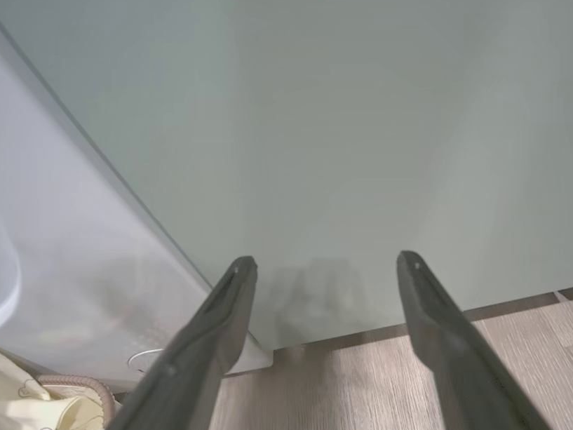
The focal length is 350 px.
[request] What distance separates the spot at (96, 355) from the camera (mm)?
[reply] 413
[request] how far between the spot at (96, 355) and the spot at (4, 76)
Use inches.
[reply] 13.1
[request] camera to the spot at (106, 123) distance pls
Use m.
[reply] 0.206
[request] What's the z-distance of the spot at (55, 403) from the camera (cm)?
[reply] 41.3
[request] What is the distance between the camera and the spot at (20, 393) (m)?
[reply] 0.440
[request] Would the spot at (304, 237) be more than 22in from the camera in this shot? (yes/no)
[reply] no
